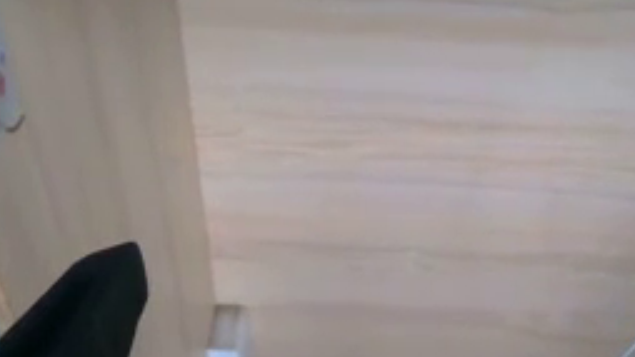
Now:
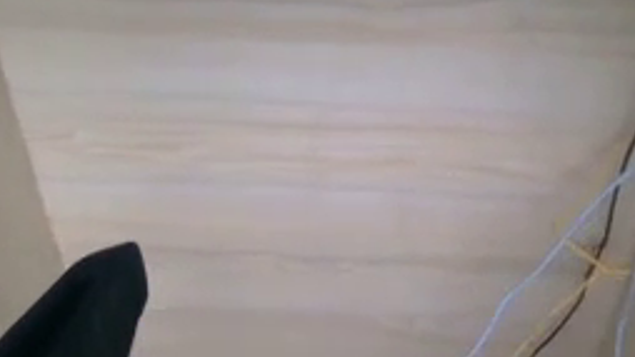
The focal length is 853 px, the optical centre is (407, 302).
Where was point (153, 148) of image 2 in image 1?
[322, 146]
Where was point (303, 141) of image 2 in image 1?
[471, 140]
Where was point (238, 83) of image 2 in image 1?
[418, 83]
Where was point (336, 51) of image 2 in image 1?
[520, 52]
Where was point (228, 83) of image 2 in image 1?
[408, 83]
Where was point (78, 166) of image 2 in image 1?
[244, 163]
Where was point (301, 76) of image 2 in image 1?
[481, 76]
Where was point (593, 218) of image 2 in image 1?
out of view
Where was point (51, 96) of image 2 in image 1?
[230, 93]
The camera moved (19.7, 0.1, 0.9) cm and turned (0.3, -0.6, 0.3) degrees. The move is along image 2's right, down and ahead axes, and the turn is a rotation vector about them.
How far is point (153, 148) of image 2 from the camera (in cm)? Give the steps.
Same point in image 1: (322, 146)
Lens distortion: small
With the camera's turn undone = (322, 146) rotated by (-0.3, 0.6, -0.3) degrees = (330, 151)
Shift in x = 330 - 153 = 177 px
Pixels from centre = 330 - 407 = -77 px
Depth = (focal length * move right - pixels from centre * move ahead) / shift = (853 * 19.7 - (-77) * 0.9) / 177 = (16804.1 - (-69.3)) / 177 = 16873.4 / 177 = 95.3 cm
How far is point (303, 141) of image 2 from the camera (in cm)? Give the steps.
Same point in image 1: (471, 140)
Lens distortion: small
With the camera's turn undone = (471, 140) rotated by (-0.3, 0.6, -0.3) degrees = (479, 144)
Shift in x = 479 - 303 = 176 px
Pixels from centre = 479 - 407 = 72 px
Depth = (focal length * move right - pixels from centre * move ahead) / shift = (853 * 19.7 - 72 * 0.9) / 176 = (16804.1 - 64.8) / 176 = 16739.3 / 176 = 95.1 cm
